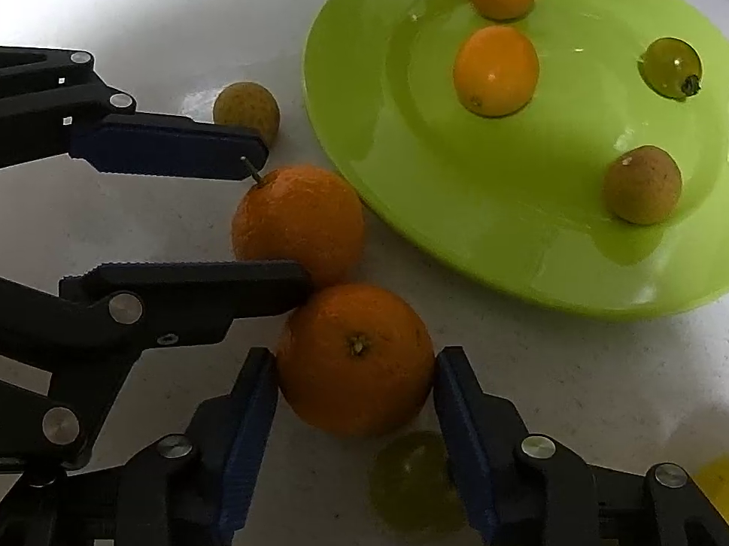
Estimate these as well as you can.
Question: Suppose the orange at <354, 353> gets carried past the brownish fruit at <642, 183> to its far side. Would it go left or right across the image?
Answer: right

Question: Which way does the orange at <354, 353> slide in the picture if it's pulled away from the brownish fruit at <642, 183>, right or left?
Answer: left

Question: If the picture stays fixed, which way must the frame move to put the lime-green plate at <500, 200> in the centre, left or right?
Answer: right

